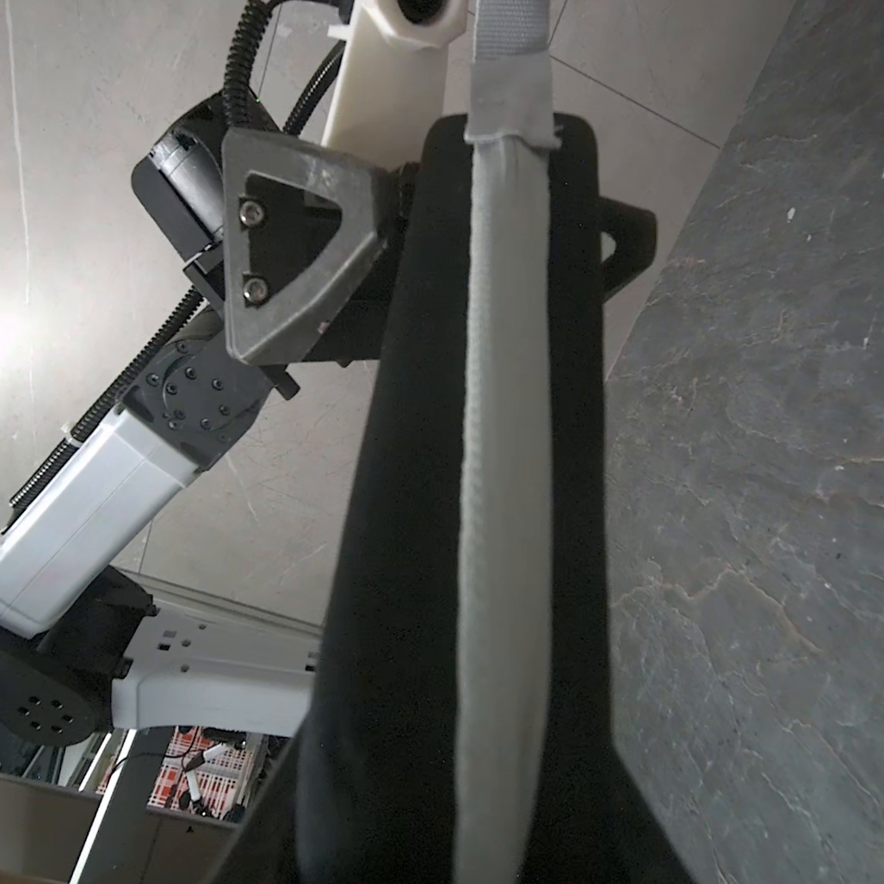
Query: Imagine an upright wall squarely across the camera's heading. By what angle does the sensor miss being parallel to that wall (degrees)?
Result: 12
